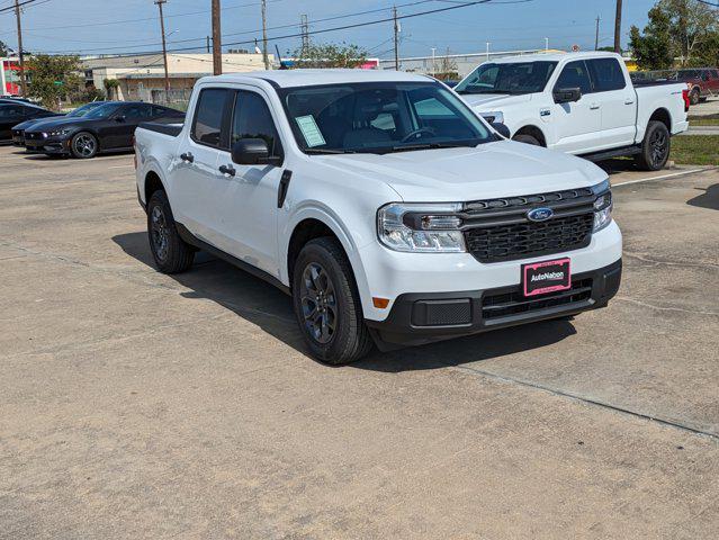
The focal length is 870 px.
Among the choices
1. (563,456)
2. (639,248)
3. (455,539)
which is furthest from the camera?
(639,248)

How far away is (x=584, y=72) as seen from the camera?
13.0 m

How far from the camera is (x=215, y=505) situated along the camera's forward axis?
3.74m

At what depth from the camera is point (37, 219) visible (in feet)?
39.0

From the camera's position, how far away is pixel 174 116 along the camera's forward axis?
75.8 ft

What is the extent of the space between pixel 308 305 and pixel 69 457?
1843mm

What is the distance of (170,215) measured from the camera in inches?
308

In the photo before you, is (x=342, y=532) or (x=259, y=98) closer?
(x=342, y=532)

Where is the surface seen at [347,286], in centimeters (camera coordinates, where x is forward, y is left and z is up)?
(512, 7, -10)

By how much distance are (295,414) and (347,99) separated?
2491mm

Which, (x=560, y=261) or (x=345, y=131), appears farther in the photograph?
(x=345, y=131)

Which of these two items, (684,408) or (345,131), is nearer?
(684,408)

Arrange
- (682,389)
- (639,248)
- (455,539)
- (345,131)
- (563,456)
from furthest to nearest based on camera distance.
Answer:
(639,248), (345,131), (682,389), (563,456), (455,539)

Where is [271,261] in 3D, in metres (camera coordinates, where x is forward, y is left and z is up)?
(6.03, 0.60, 0.06)

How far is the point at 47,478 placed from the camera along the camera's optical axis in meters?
4.05

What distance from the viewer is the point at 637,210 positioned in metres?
10.5

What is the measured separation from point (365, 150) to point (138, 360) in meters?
2.03

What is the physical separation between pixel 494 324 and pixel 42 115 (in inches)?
1002

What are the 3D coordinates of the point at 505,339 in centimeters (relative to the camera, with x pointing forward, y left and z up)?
(582, -97, -46)

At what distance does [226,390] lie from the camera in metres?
5.07

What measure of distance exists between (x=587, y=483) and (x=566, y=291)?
1.59 metres

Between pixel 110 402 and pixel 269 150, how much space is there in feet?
6.75

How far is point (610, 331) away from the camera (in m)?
5.94
